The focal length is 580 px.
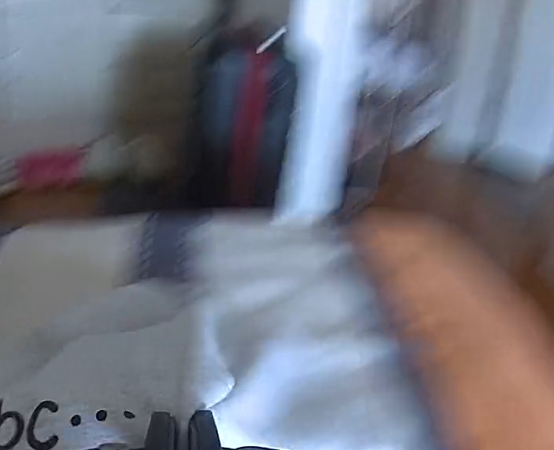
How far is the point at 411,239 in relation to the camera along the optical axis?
1.987 feet

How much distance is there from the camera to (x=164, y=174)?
1662 millimetres

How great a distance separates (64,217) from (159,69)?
0.618 meters

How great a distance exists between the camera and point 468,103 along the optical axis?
2.451 m

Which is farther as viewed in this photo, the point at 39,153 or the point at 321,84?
the point at 39,153

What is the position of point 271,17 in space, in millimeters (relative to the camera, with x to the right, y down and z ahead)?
(0, -520, 1404)

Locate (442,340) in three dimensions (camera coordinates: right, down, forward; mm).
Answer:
(133, 87, 446)

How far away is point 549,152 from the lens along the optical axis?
8.210ft

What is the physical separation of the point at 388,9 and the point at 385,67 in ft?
0.526

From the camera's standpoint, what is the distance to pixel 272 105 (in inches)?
43.01

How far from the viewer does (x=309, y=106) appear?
1263mm

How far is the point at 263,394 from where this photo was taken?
336 millimetres

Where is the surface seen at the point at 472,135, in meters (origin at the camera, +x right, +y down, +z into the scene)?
(0.887, -0.412, 2.516)

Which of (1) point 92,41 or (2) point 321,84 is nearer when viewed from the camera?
(2) point 321,84

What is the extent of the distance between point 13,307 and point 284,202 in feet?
2.812

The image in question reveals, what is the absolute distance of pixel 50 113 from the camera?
1.668m

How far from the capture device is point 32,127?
65.22 inches

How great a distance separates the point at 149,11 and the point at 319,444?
1.642m

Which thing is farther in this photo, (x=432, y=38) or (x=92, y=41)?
(x=432, y=38)

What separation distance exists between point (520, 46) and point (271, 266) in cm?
236.3

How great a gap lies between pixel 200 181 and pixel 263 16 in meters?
0.585

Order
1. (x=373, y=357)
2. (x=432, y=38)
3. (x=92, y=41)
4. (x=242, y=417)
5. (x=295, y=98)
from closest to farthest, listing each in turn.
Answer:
(x=242, y=417) < (x=373, y=357) < (x=295, y=98) < (x=92, y=41) < (x=432, y=38)

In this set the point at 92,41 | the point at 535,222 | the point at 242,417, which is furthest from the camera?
the point at 535,222
